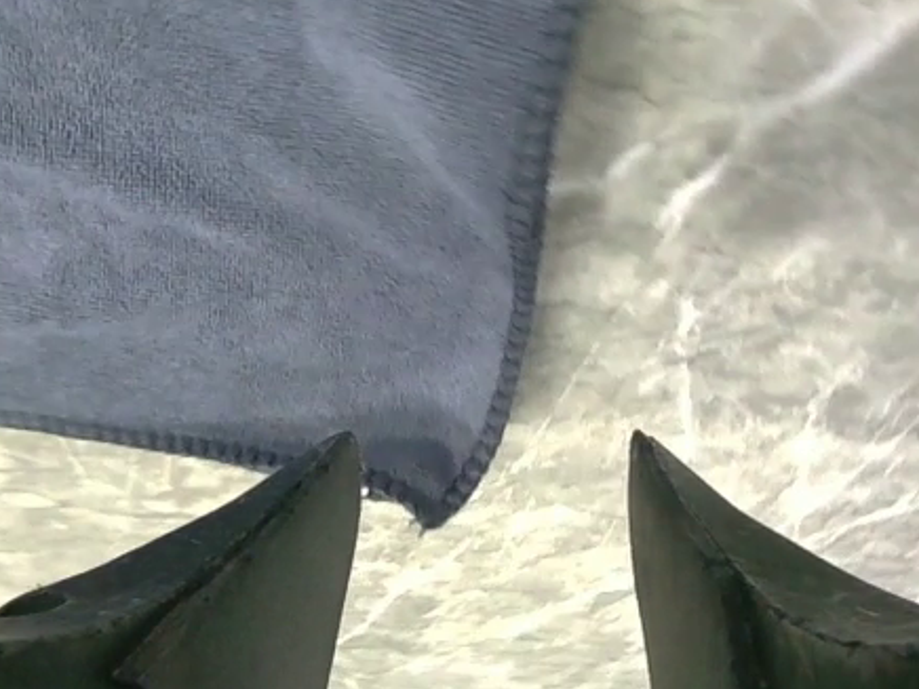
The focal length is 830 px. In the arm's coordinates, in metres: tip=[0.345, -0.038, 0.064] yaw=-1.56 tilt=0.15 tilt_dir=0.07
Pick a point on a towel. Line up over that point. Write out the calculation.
Towel: pixel (192, 123)
Where the gripper would land: (501, 279)
Offset right in the picture: about -0.061 m
Offset up in the picture: about 0.039 m
Picture right, in the arm's axes = (cos(yaw), sin(yaw)) = (cos(-1.56), sin(-1.56)) = (0.011, -1.000)
Picture up, in the arm's axes = (-sin(yaw), cos(yaw)) = (1.000, 0.011)
Move = offset right * picture right + offset up * picture up = -0.061 * (0.011, -1.000) + 0.039 * (1.000, 0.011) = (0.038, 0.061) m
Target = tip + move = (0.345, -0.038) + (0.038, 0.061) = (0.383, 0.023) m
Length of the move = sqrt(0.038^2 + 0.061^2) = 0.072 m
Lined up to begin with (within 0.02 m)? 0.072 >= 0.02, so no
